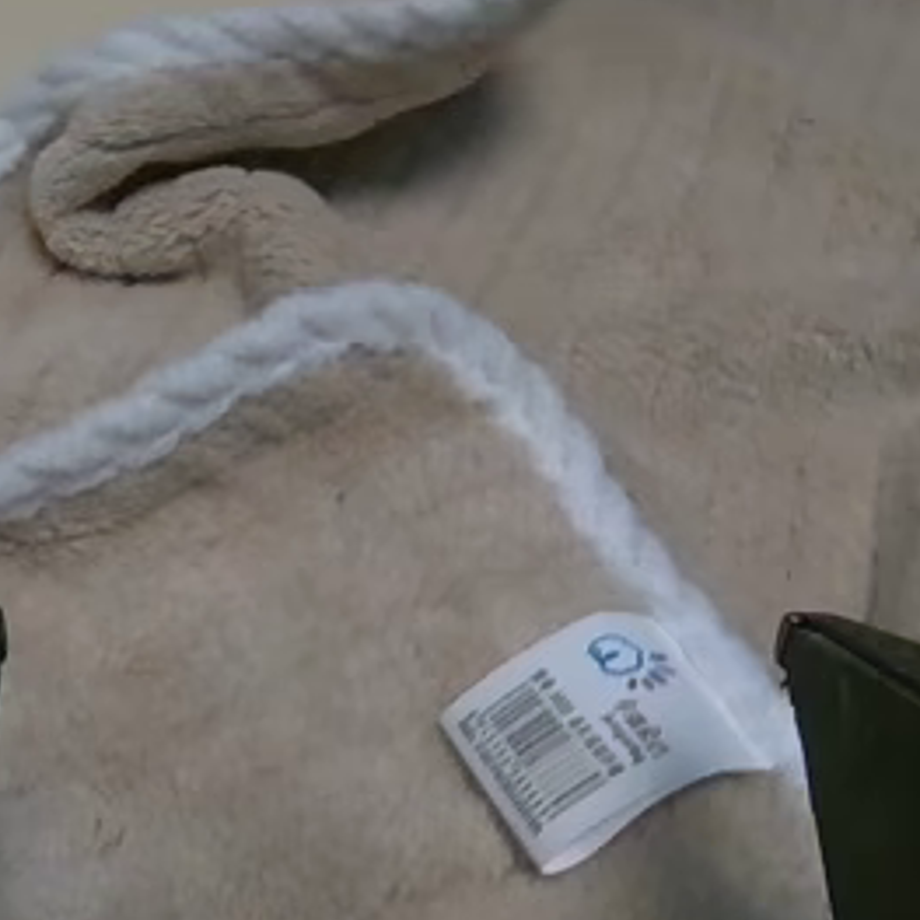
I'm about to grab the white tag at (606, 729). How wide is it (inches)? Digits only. 1.1
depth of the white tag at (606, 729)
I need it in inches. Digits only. 6.2
